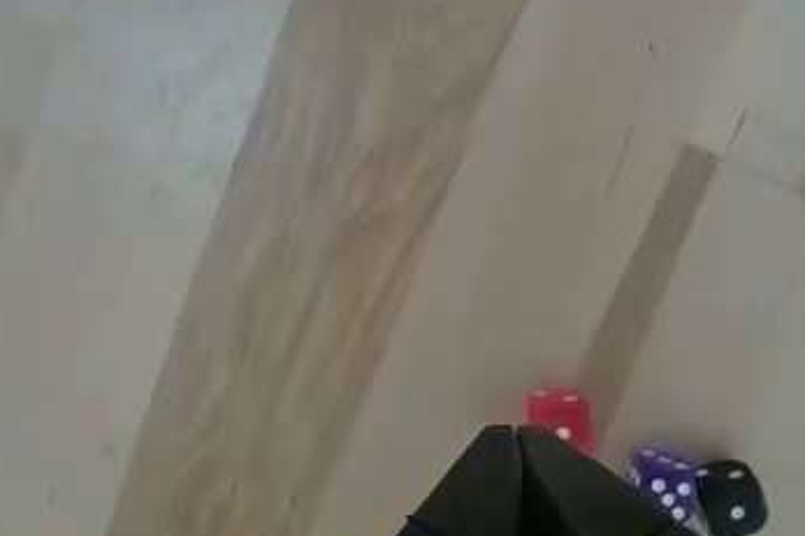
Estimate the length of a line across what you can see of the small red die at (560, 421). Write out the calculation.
Physical size ≈ 1.5 cm
Opposite edges: (527, 421), (590, 421)
Size in the image = 590 - 527 = 63 px
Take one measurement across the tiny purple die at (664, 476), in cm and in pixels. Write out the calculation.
Physical size ≈ 1.7 cm
Opposite edges: (637, 453), (697, 504)
Size in the image = √((697 - 637)² + (504 - 453)²) = 79 px
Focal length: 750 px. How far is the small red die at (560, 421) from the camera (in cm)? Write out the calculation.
Depth = focal length · physical size / size in the image = 750 · 1.5 / 63 = 17.9 cm
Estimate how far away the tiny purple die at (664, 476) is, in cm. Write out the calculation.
Depth = focal length · physical size / size in the image = 750 · 1.7 / 79 = 16.1 cm
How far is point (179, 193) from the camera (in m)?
0.165
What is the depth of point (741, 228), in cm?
16.8
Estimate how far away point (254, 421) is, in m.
0.177
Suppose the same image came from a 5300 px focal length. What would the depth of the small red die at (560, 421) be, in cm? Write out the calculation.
Depth = focal length · physical size / size in the image = 5300 · 1.5 / 63 = 126.2 cm
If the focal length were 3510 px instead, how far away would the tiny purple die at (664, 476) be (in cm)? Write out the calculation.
Depth = focal length · physical size / size in the image = 3510 · 1.7 / 79 = 75.5 cm
